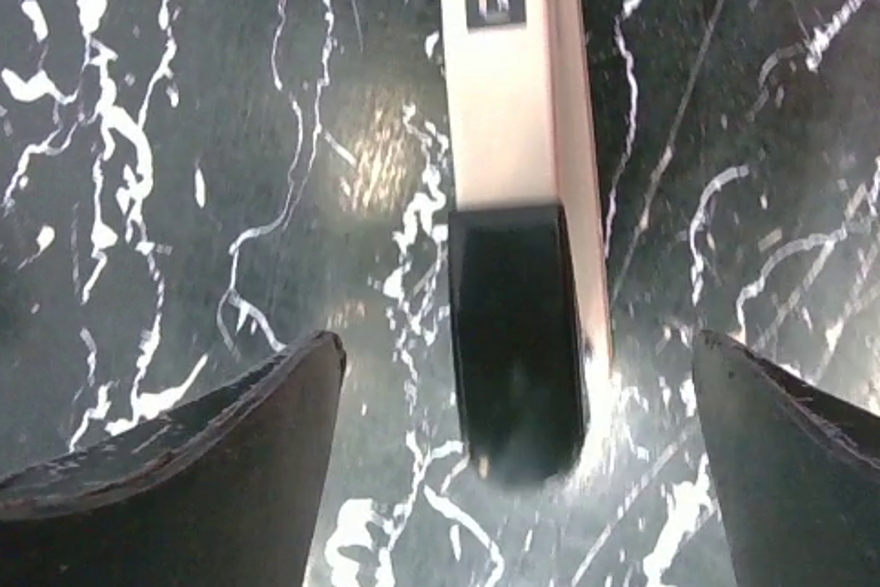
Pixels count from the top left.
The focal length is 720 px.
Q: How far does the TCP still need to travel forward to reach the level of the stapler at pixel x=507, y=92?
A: 4.8 cm
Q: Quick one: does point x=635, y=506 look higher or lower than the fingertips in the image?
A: Lower
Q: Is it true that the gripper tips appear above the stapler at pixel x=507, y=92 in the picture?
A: Nope
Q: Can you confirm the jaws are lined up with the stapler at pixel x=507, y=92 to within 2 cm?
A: Nope
